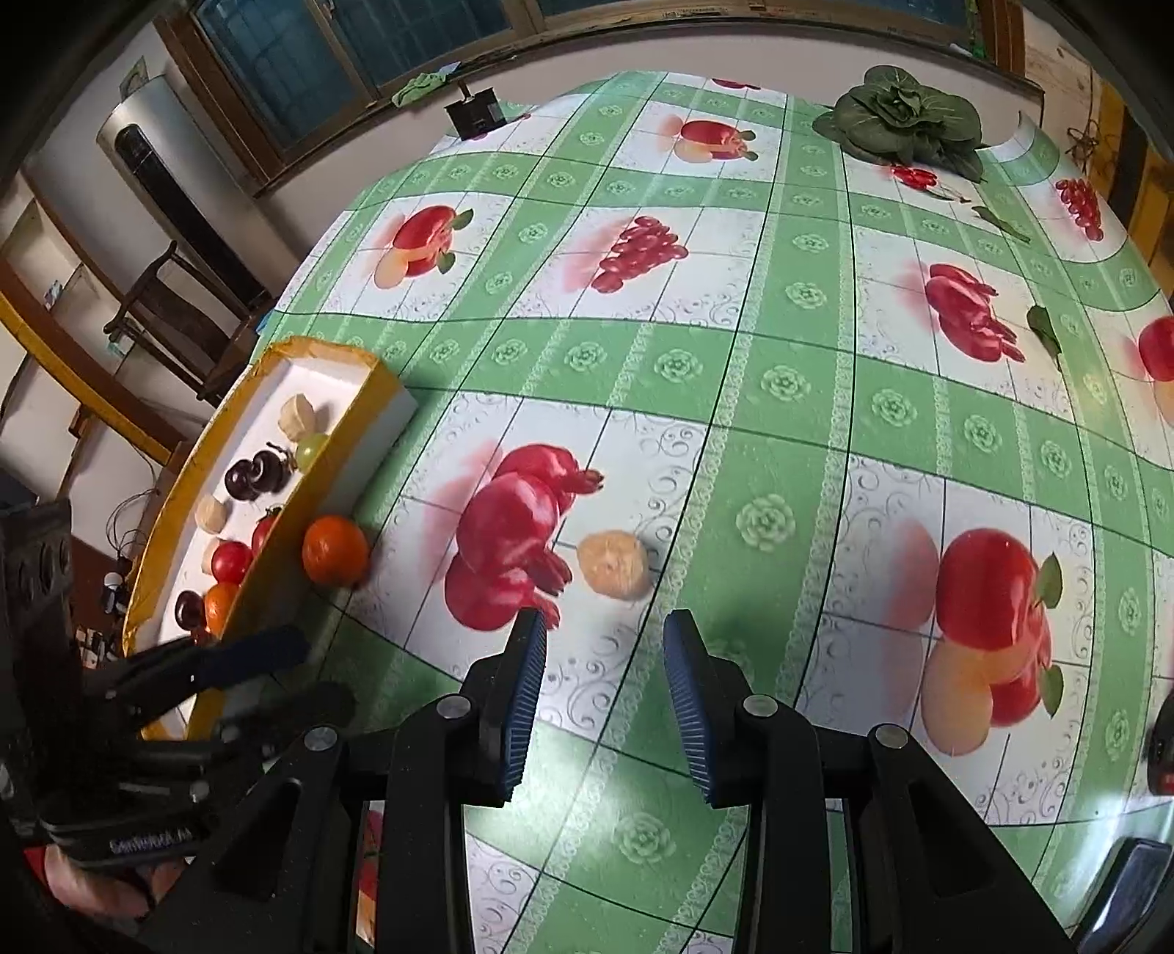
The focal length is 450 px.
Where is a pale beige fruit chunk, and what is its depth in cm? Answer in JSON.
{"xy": [613, 561], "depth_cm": 15.4}
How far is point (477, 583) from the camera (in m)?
0.186
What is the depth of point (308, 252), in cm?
149.5
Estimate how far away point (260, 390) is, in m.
0.290
